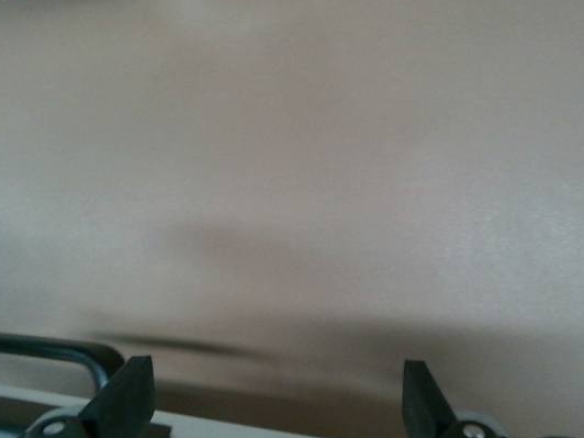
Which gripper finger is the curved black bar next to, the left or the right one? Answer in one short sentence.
The curved black bar is next to the left gripper finger.
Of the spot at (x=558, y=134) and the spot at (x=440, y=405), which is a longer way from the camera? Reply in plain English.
The spot at (x=558, y=134) sits farther back.
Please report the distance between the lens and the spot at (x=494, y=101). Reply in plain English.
Maybe 0.27 m.
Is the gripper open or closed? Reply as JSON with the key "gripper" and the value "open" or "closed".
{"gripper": "open"}
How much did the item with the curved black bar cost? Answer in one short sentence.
I can't tell its cost from the photo.
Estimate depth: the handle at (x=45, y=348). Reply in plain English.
Around 0.27 m.
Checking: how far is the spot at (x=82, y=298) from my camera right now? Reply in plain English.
0.38 m from the camera.
